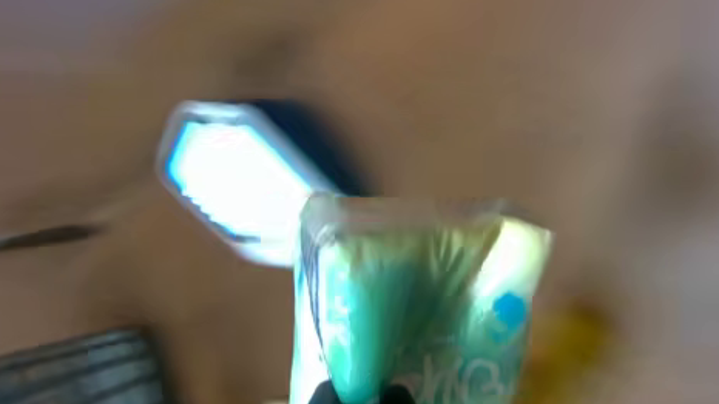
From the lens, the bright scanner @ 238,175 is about 35 centimetres away.
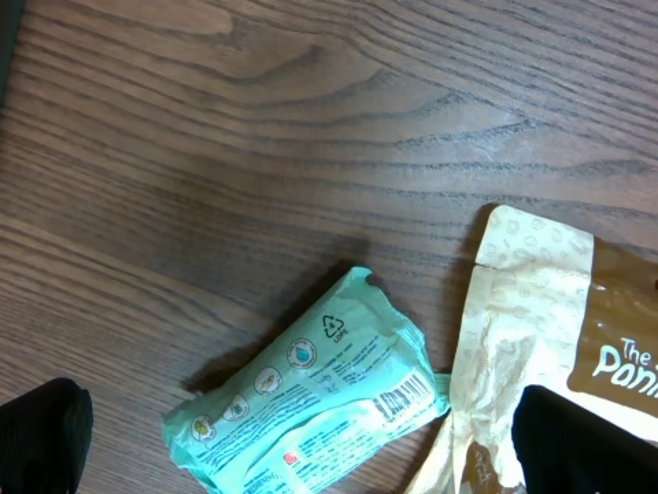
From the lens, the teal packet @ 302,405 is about 20 centimetres away.
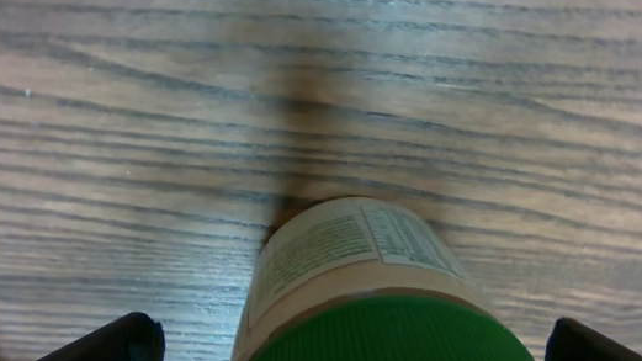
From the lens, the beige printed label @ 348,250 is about 9 centimetres away.
